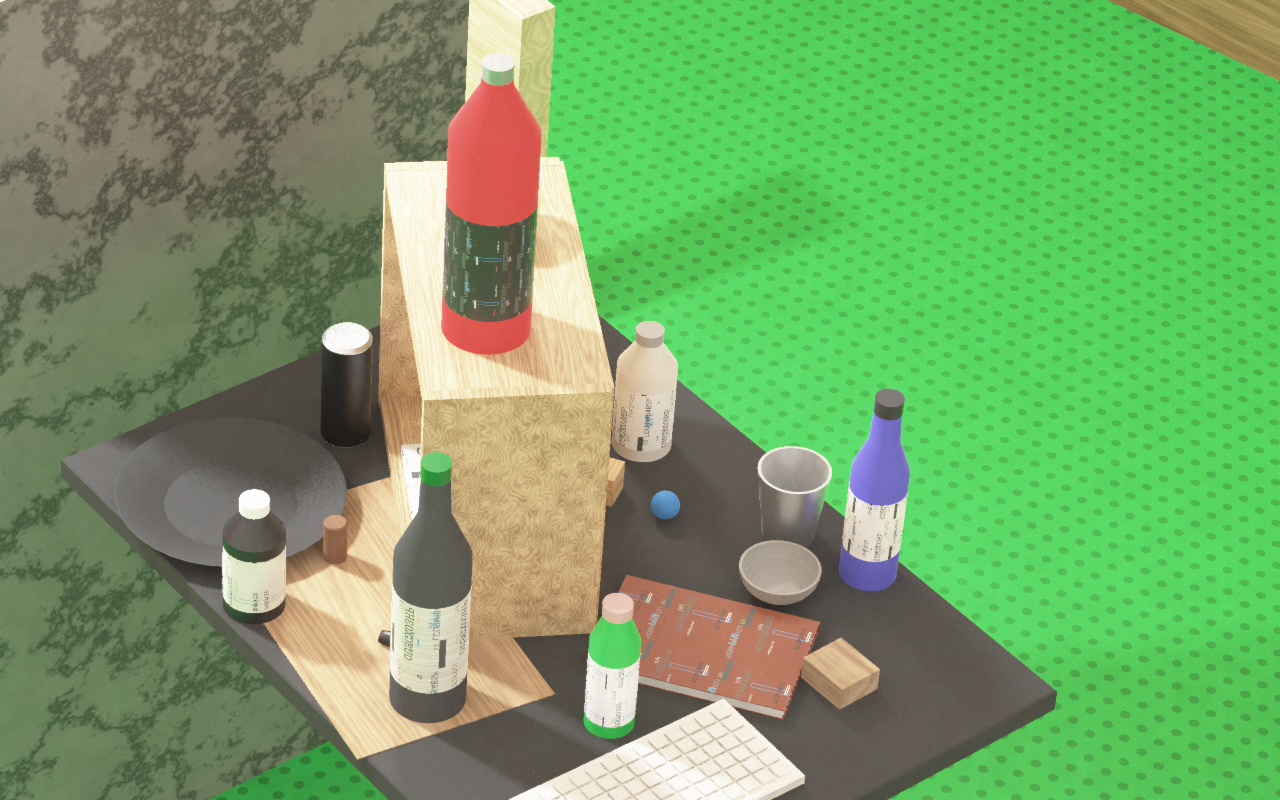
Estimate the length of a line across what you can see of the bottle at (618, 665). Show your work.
Actual size ≈ 4.9 cm
Opposite edges: (587, 664), (638, 667)
Size in the image = √((638 - 587)² + (667 - 664)²) = 51 px
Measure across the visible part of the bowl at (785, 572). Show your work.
Actual size ≈ 8.3 cm
Opposite edges: (739, 572), (820, 572)
Size in the image = 820 - 739 = 81 px
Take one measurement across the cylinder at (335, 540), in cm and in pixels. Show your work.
Actual size ≈ 5.3 cm
Opposite edges: (335, 515), (335, 564)
Size in the image = 564 - 515 = 49 px
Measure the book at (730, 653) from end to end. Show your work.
Actual size ≈ 16.9 cm
Opposite edges: (638, 630), (800, 671)
Size in the image = √((800 - 638)² + (671 - 630)²) = 167 px
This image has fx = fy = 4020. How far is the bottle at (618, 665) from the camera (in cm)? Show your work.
Distance from the camera = focal length · actual size / size in the image = 4020 · 4.9 / 51 = 386.2 cm
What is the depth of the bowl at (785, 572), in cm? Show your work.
Distance from the camera = focal length · actual size / size in the image = 4020 · 8.3 / 81 = 411.9 cm
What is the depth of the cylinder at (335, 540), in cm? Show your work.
Distance from the camera = focal length · actual size / size in the image = 4020 · 5.3 / 49 = 434.8 cm
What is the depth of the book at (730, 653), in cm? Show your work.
Distance from the camera = focal length · actual size / size in the image = 4020 · 16.9 / 167 = 406.8 cm
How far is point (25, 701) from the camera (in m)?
4.622
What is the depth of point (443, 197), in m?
4.092
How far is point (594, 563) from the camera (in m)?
3.997
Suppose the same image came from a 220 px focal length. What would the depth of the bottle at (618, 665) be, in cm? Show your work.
Distance from the camera = focal length · actual size / size in the image = 220 · 4.9 / 51 = 21.1 cm
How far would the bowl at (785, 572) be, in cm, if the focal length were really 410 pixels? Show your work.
Distance from the camera = focal length · actual size / size in the image = 410 · 8.3 / 81 = 42.0 cm
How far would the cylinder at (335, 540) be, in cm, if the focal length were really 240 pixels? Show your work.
Distance from the camera = focal length · actual size / size in the image = 240 · 5.3 / 49 = 26.0 cm
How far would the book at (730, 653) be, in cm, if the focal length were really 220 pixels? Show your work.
Distance from the camera = focal length · actual size / size in the image = 220 · 16.9 / 167 = 22.3 cm
